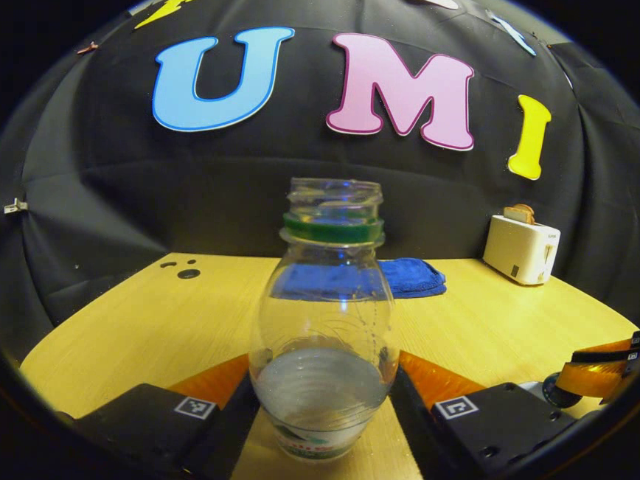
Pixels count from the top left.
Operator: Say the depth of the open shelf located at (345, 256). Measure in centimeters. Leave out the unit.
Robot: Not in frame.
Operator: Guess how far the spot at pixel (307, 149) is from the lens. Measure in centimeters. Leave out the unit.
Robot: 40.2
Operator: So is the spot at pixel (164, 377) further from the camera than 8 cm, would you say? Reply YES or NO.
Robot: YES.
Operator: Point to the worktop, then give the depth in centimeters.
Robot: (158, 328), 24.4 cm
